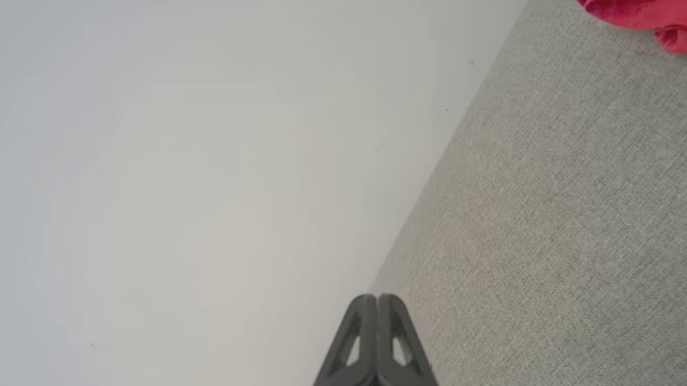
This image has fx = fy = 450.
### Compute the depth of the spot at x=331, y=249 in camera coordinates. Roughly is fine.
0.63 metres

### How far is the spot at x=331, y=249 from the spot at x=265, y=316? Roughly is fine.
0.13 metres

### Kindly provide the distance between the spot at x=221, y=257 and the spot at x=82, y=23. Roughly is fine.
0.31 metres

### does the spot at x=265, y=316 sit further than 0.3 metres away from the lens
yes

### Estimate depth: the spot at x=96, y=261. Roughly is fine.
0.58 metres

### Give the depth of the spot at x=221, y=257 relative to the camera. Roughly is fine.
0.60 metres

